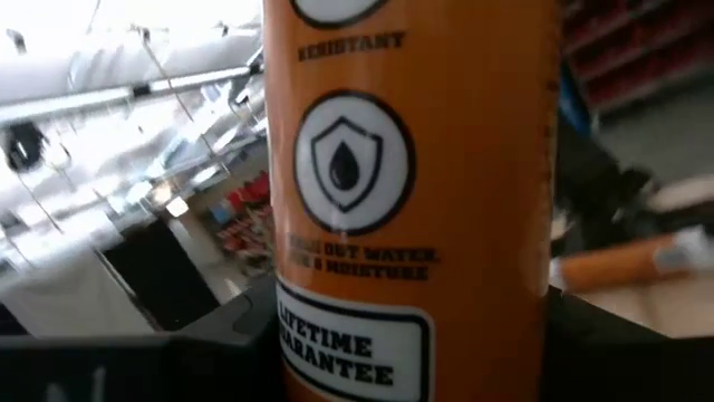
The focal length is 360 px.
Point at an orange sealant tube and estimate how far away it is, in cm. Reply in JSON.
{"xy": [413, 82], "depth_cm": 5.0}
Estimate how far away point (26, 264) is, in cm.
355.7
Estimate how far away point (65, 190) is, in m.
3.74
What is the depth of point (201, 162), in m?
4.30
